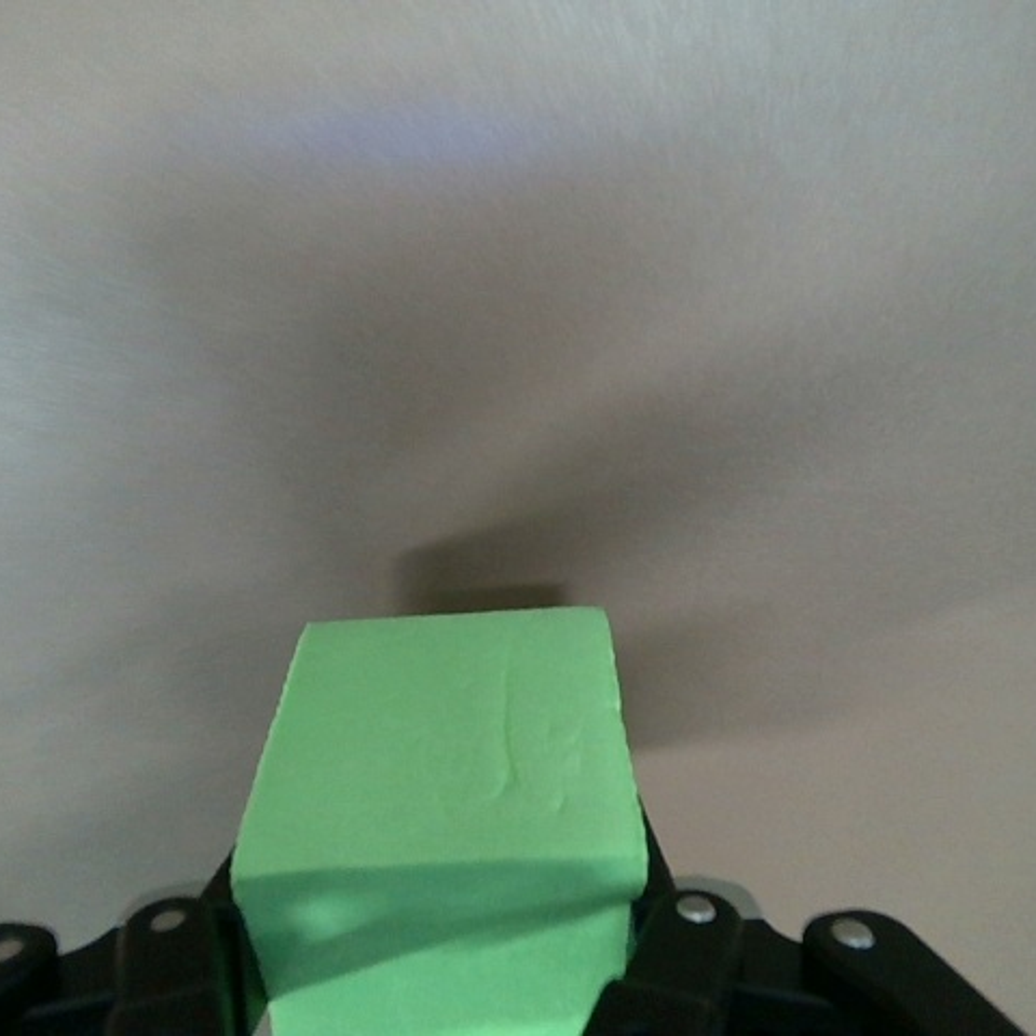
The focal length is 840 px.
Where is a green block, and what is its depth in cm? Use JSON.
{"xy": [441, 862], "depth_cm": 11.3}
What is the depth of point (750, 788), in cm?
20.5
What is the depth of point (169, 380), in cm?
16.1
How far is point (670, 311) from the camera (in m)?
0.154
